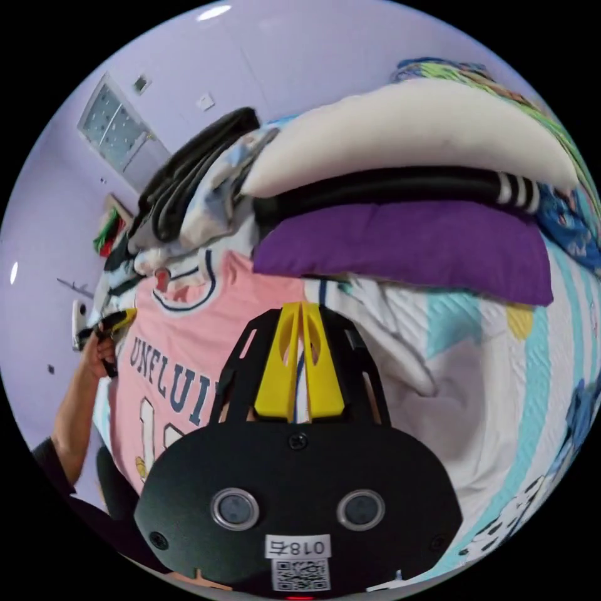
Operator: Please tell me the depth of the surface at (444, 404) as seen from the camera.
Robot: 95 mm
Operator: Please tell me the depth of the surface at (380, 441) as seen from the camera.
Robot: 42 mm
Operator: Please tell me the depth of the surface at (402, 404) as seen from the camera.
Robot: 103 mm
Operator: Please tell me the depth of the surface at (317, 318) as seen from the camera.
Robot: 101 mm
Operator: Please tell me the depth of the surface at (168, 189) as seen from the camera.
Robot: 163 mm
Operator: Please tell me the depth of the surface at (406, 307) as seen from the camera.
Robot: 126 mm
